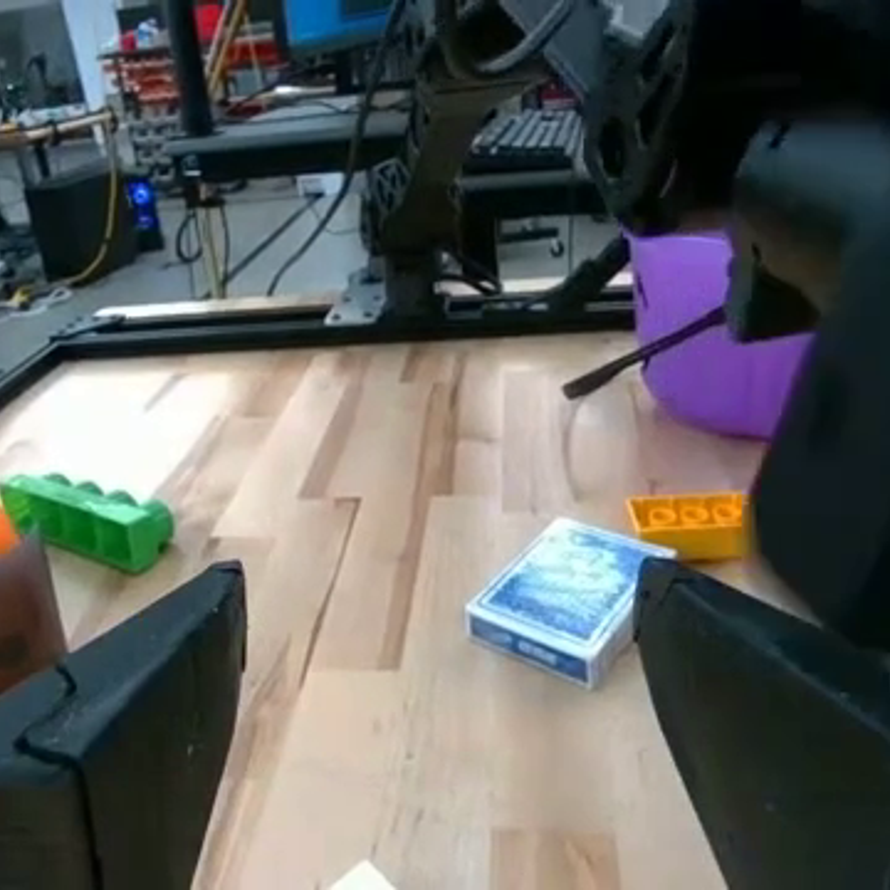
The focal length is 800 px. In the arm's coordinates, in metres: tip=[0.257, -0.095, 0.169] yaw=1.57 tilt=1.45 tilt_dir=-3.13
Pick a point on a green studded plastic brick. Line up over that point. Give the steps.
Green studded plastic brick: at (87, 520)
Where the gripper would land: below the picture
Offset right in the picture ≈ -0.195 m
Offset up in the picture ≈ 0.309 m
Picture right, in the arm's axes = (cos(yaw), sin(yaw)) = (cos(1.57), sin(1.57)) = (0.001, 1.000)
Picture up, in the arm's axes = (-sin(yaw), cos(yaw)) = (-1.000, 0.001)
Move = offset right × picture right + offset up × picture up = -0.195 × (0.001, 1.000) + 0.309 × (-1.000, 0.001) = (-0.309, -0.195) m
Goal = tip + move = (0.257, -0.095) + (-0.309, -0.195) = (-0.052, -0.290) m
Length of the move = √((-0.309)² + (-0.195)²) = 0.365 m
Lined up before moving (within 0.02 m)? 0.365 ≥ 0.02, so no
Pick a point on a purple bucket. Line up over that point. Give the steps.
Purple bucket: at (720, 381)
Where the gripper would land: below the picture
Offset right in the picture ≈ 0.192 m
Offset up in the picture ≈ 0.371 m
Picture right, in the arm's axes = (cos(yaw), sin(yaw)) = (cos(1.57), sin(1.57)) = (0.001, 1.000)
Picture up, in the arm's axes = (-sin(yaw), cos(yaw)) = (-1.000, 0.001)
Move = offset right × picture right + offset up × picture up = 0.192 × (0.001, 1.000) + 0.371 × (-1.000, 0.001) = (-0.371, 0.192) m
Goal = tip + move = (0.257, -0.095) + (-0.371, 0.192) = (-0.114, 0.097) m
Length of the move = √((-0.371)² + 0.192²) = 0.418 m
Lined up before moving (within 0.02 m)? 0.418 ≥ 0.02, so no
